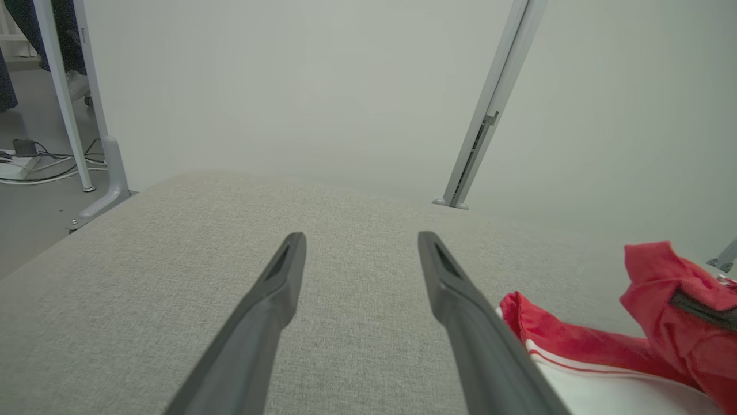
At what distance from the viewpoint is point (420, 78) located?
27.50 inches

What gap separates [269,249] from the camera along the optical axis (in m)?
0.29

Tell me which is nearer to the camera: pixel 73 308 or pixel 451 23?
pixel 73 308

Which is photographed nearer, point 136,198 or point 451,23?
point 136,198

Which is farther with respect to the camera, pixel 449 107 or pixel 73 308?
pixel 449 107

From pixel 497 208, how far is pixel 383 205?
0.57 metres

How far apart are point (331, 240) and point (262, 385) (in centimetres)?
25.8

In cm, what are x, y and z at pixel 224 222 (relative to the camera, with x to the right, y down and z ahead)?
(-16.7, 0.5, 32.1)

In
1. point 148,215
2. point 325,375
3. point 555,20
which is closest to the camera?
point 325,375

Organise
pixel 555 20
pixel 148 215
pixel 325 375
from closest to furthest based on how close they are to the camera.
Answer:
pixel 325 375 → pixel 148 215 → pixel 555 20

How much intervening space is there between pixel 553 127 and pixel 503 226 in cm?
46.4

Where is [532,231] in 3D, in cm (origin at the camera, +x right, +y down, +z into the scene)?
(26.5, 2.3, 46.1)

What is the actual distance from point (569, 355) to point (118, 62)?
104.6cm

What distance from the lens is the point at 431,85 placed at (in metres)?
0.71

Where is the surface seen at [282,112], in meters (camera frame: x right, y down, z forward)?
(-0.236, -0.280, 0.748)

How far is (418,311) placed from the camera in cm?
25.0

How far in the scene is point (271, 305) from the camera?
7.3 cm

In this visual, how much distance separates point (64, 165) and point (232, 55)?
112.8 cm

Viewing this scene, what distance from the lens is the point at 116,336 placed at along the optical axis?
18.3 centimetres

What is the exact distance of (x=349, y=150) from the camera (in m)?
0.80

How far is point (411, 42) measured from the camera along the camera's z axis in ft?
2.16

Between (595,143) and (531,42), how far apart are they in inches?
13.09

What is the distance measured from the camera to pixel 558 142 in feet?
2.50
